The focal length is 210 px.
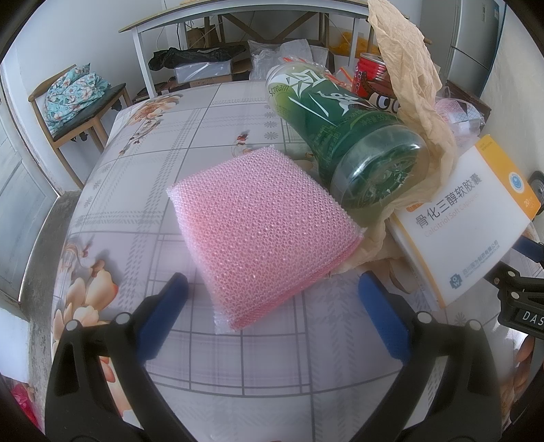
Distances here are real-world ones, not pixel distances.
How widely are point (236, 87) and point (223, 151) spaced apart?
201 millimetres

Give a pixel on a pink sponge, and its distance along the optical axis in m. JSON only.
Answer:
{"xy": [261, 235], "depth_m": 0.111}

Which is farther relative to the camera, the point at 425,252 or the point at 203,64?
the point at 203,64

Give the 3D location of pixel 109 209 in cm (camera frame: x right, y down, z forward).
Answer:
(-16.1, -1.1, 16.2)

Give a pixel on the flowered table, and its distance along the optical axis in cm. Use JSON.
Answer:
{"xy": [142, 190], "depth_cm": 17.6}

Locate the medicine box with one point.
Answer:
(463, 221)

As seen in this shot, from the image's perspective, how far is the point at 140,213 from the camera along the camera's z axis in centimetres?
16.0

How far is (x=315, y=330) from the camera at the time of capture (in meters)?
0.112

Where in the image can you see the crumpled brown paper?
[406, 56]

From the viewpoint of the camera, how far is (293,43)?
1.008 m

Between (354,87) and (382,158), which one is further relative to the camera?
(354,87)

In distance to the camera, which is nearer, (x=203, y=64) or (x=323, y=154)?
(x=323, y=154)

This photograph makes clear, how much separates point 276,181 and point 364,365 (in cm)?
12.9

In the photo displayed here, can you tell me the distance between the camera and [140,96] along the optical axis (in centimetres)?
122.9

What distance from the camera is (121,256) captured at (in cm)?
13.6

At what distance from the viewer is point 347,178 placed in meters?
0.113

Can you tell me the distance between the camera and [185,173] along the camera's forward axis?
0.187m

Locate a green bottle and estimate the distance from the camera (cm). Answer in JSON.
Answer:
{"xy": [344, 136], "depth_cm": 11.0}

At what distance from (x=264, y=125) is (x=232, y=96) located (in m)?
0.118

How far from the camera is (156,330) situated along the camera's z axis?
68 mm

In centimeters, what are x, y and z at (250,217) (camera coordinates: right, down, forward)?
(-1.2, -0.2, 11.7)

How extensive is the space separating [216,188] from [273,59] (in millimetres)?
1317
